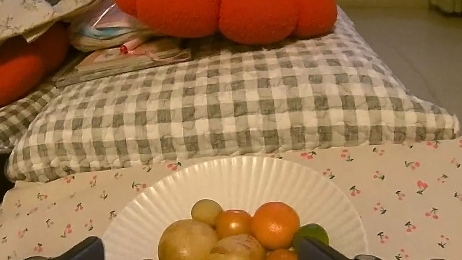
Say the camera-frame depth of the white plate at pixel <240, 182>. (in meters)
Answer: Roughly 0.301m.
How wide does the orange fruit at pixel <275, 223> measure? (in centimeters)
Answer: The orange fruit at pixel <275, 223>: about 3.3cm.
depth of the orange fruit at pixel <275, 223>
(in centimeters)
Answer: Estimated at 23.7cm.
